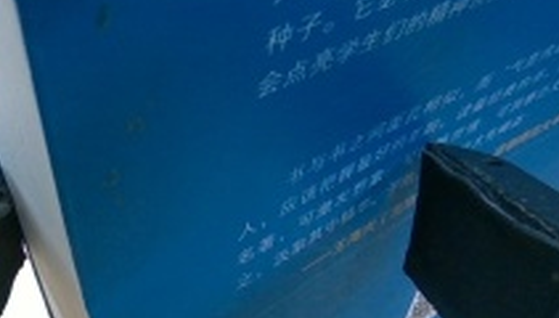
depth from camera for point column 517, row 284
80 millimeters
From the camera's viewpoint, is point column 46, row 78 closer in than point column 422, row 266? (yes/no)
yes
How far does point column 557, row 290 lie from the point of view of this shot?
74 millimeters
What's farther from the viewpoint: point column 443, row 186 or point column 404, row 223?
point column 404, row 223
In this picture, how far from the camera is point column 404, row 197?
104 millimeters
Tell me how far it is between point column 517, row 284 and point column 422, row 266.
22 millimeters
